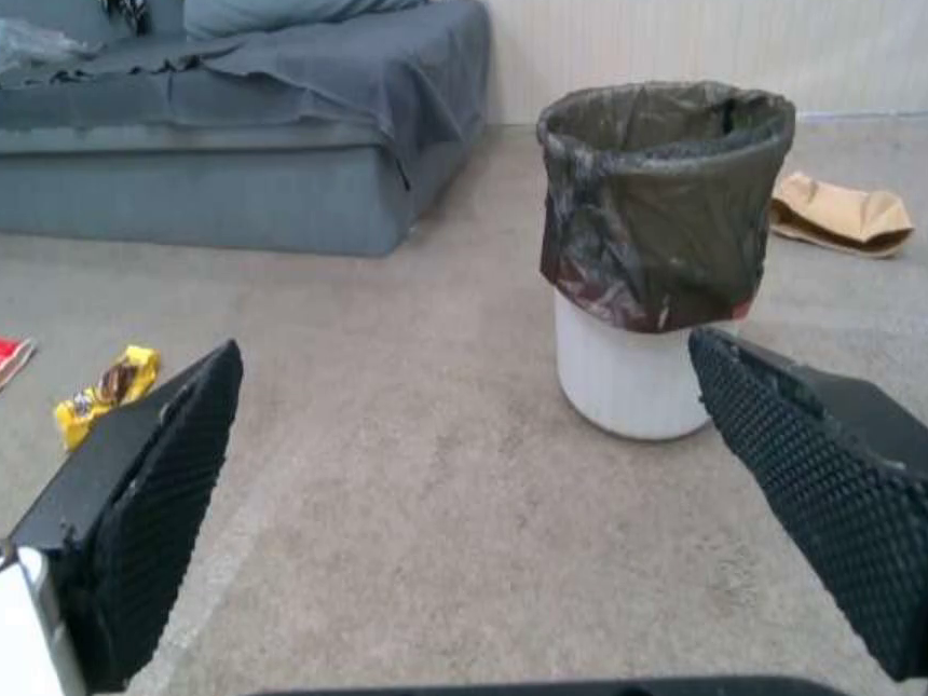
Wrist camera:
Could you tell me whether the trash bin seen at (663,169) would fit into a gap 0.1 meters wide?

No.

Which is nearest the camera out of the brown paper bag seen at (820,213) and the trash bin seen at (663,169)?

trash bin

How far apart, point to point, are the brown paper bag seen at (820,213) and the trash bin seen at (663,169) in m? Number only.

0.654

